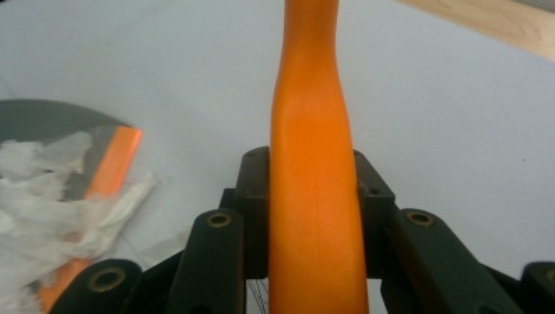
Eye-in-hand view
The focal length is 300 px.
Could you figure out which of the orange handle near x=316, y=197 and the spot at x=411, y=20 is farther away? spot at x=411, y=20
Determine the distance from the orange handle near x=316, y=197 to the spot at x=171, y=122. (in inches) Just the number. 6.8
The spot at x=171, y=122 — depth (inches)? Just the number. 8.7
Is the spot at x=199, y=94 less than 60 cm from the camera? yes
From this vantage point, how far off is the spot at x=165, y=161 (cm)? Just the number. 20.5
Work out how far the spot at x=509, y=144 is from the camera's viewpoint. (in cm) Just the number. 19.7
